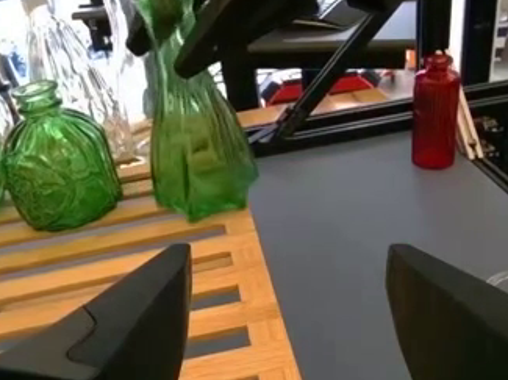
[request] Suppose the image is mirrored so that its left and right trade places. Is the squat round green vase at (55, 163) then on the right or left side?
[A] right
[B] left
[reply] A
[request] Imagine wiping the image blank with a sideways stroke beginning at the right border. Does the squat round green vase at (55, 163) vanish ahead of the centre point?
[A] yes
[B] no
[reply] B
